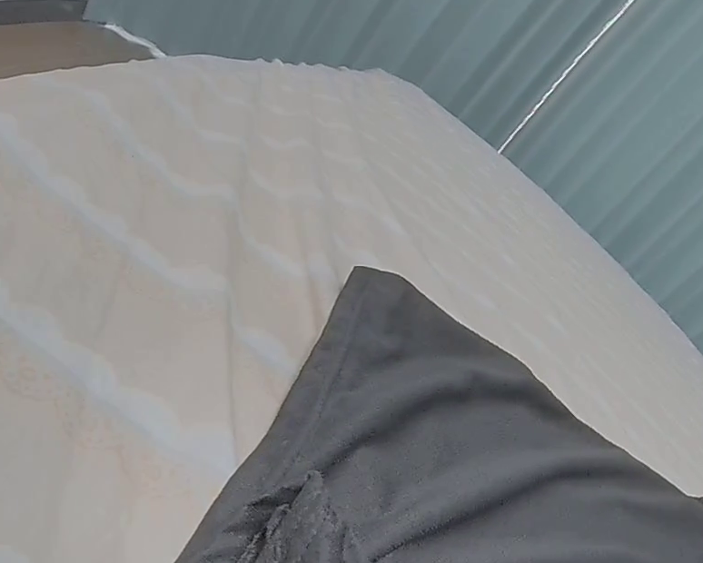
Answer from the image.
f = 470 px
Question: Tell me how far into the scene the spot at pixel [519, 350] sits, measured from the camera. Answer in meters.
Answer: 0.381 m

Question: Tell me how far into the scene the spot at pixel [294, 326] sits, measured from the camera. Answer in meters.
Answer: 0.249 m

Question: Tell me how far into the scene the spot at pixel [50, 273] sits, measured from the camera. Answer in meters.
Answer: 0.189 m

